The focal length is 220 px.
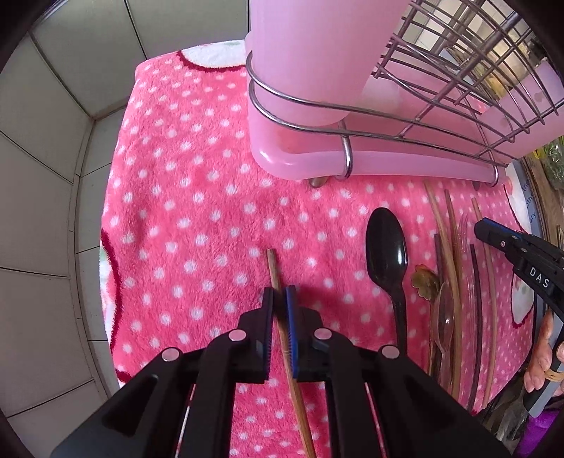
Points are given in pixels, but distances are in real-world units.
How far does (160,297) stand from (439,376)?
0.219 m

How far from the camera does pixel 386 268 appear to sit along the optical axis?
0.123m

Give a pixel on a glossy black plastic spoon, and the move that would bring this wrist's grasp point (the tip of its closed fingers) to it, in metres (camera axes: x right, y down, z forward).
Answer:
[387,247], offset (0.067, -0.030, -0.006)

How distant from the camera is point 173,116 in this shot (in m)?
0.134

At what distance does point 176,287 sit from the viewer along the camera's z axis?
0.389 feet

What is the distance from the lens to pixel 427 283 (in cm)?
13.2

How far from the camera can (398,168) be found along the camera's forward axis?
11.6 cm

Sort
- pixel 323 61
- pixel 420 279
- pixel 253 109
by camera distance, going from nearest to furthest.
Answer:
pixel 323 61, pixel 253 109, pixel 420 279

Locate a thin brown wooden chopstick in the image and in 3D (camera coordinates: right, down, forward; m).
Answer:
(273,268), at (-0.004, 0.017, 0.126)

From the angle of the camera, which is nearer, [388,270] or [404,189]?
[388,270]

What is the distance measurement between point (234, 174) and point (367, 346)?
0.470 ft

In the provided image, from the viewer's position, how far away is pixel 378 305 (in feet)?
0.420

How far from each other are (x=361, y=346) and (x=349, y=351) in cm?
6.8

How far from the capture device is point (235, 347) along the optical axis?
0.073 metres

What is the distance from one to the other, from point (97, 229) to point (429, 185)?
35.10 inches

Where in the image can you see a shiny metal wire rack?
[353,116]

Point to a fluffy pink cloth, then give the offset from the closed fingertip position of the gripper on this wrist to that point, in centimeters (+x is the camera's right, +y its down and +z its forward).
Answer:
[197,197], offset (-5.2, -6.1, 0.0)

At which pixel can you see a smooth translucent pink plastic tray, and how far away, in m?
(405, 166), 0.115 m

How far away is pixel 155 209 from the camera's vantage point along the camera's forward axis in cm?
12.7

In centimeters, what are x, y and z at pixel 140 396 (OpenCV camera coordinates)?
(-4.7, 5.3, 4.7)

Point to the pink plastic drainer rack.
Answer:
(303, 166)

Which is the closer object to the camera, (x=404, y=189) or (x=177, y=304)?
(x=177, y=304)

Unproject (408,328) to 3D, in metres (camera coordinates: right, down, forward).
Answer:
(0.093, 0.064, 0.128)
